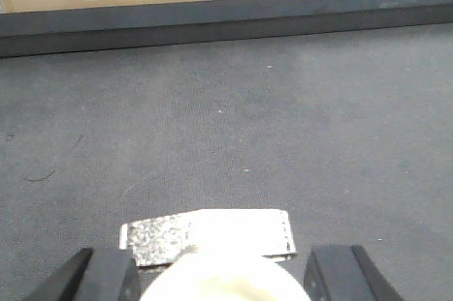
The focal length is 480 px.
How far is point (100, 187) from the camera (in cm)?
60.5
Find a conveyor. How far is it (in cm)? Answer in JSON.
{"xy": [302, 125], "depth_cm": 67.5}
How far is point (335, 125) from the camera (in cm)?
67.2
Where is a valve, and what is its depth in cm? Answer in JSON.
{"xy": [205, 235], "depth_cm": 15.3}
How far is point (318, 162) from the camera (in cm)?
62.3
